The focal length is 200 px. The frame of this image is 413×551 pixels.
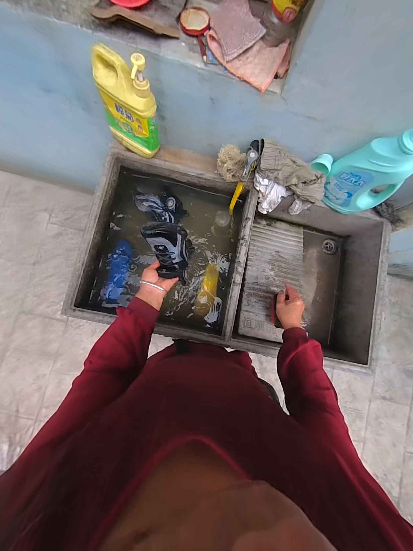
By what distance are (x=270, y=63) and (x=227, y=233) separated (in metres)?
0.46

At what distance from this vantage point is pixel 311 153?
0.58 metres

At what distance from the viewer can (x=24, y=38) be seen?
0.48 meters

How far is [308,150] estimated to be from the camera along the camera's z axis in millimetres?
586

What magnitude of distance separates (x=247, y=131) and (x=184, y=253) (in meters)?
0.42

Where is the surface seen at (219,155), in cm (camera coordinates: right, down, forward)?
(3.8, -35.7, 59.4)

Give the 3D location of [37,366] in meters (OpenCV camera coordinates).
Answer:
(-0.996, 0.536, 1.171)

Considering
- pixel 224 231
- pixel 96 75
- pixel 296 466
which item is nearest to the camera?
pixel 296 466

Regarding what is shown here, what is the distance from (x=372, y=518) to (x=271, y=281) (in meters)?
0.60

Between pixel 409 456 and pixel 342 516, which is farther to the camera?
pixel 409 456

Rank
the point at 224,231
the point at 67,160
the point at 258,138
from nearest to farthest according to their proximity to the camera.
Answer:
the point at 258,138 → the point at 224,231 → the point at 67,160

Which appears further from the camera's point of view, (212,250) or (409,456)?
(409,456)

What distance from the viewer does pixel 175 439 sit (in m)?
0.19

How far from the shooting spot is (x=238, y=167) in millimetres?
611

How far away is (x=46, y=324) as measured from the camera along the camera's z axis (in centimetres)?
120.4

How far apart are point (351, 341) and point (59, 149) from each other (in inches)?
56.19

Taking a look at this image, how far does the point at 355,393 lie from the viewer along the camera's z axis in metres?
1.32

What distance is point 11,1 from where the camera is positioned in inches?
16.19

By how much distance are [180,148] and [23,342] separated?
4.554 ft

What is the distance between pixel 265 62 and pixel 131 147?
40.1 cm

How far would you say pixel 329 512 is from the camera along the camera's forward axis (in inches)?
6.56

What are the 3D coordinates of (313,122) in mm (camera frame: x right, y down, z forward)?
(293, -421, 546)

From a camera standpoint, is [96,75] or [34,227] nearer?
[96,75]
